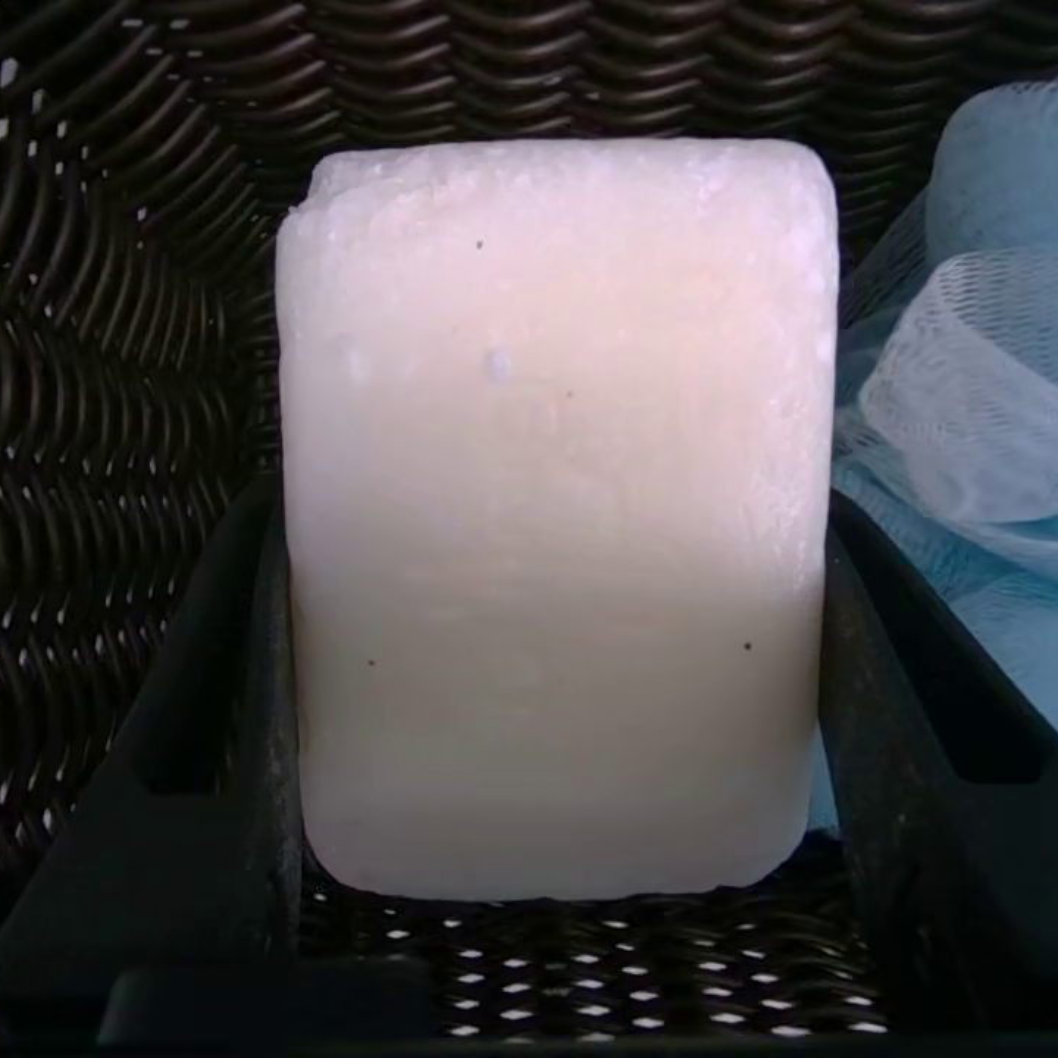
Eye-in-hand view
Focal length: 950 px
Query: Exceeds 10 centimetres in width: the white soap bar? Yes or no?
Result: No
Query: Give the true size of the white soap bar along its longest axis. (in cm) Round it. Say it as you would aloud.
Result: Nine centimetres
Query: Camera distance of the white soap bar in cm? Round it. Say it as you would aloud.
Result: Eleven centimetres
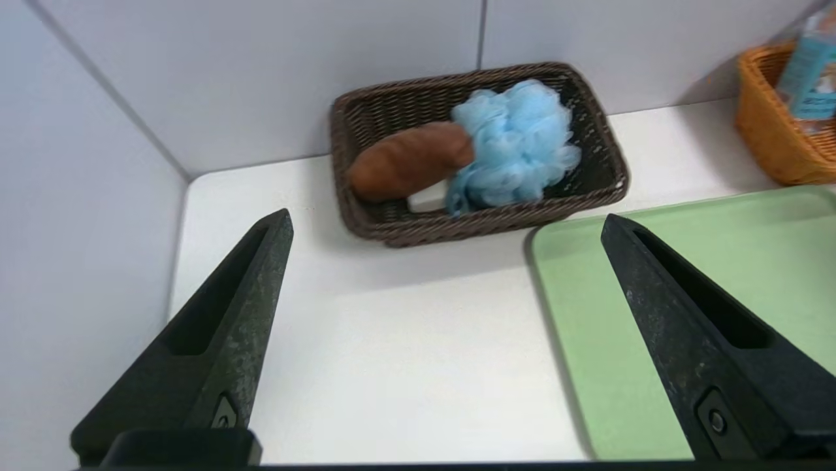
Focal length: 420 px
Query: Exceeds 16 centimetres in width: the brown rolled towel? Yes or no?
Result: No
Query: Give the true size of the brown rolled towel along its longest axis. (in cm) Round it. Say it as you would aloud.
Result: Thirteen centimetres
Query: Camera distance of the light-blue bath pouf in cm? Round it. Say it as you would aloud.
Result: Forty-four centimetres
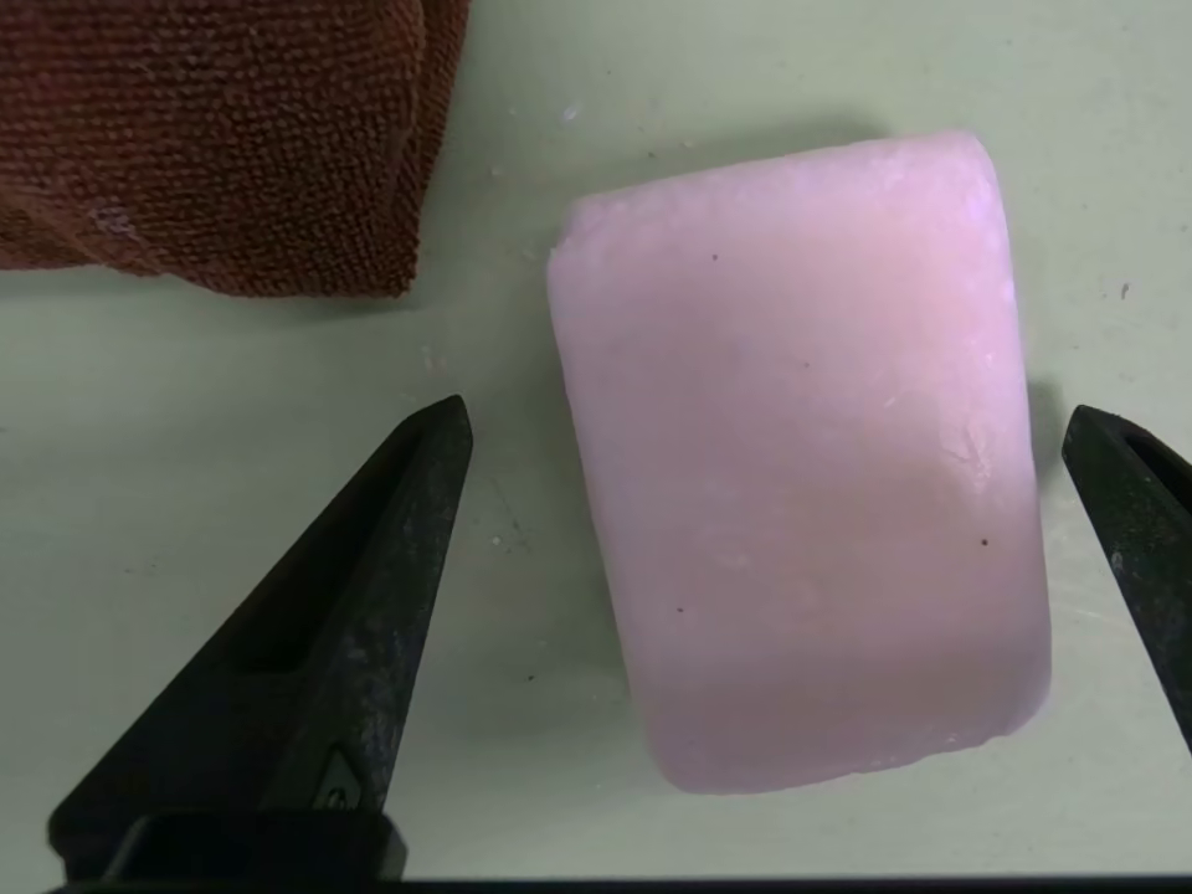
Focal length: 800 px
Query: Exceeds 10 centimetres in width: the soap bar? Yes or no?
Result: No
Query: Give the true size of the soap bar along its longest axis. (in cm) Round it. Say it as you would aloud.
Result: Eight centimetres
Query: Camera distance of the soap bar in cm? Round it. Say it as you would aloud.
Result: Ten centimetres
